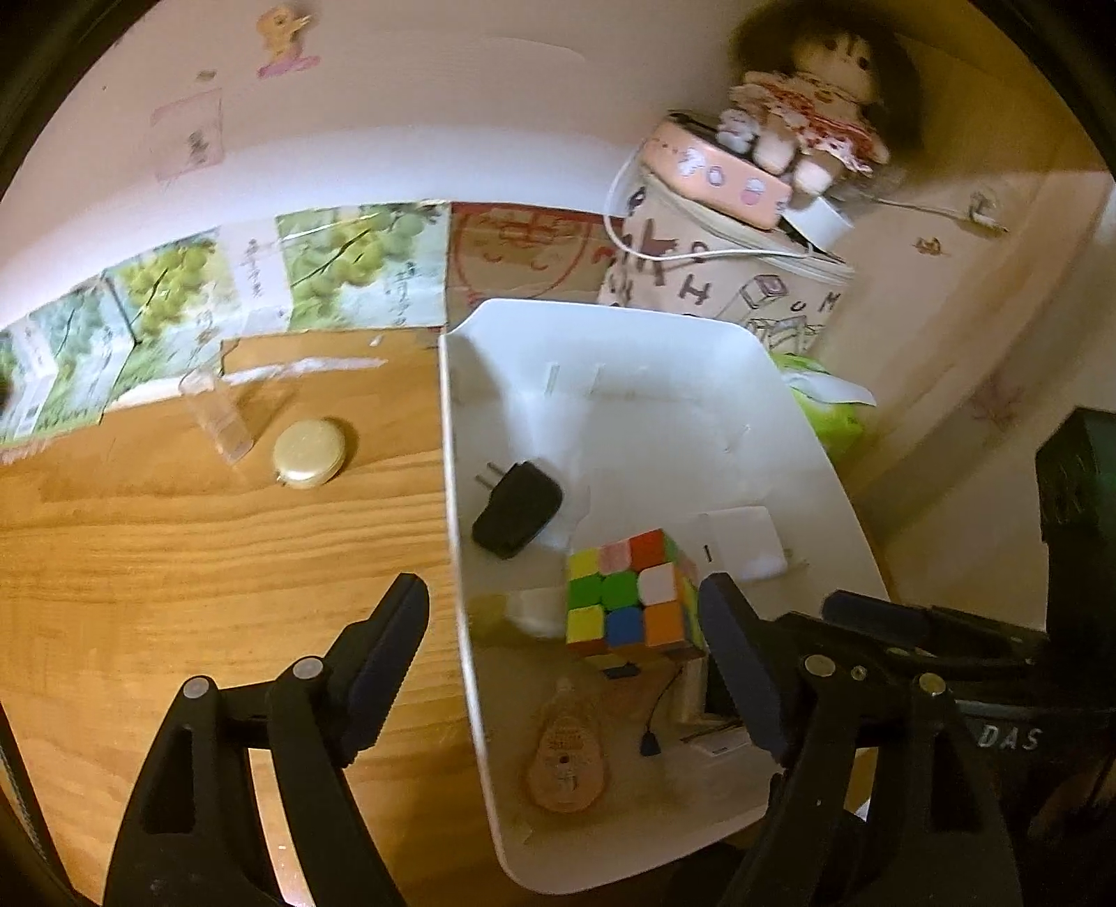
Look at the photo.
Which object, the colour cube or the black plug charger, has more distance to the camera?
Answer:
The more distant is the black plug charger.
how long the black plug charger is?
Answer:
Approximately 6.3 cm.
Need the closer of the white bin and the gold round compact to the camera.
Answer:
Should be the white bin.
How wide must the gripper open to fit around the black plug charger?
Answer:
roughly 4.1 cm
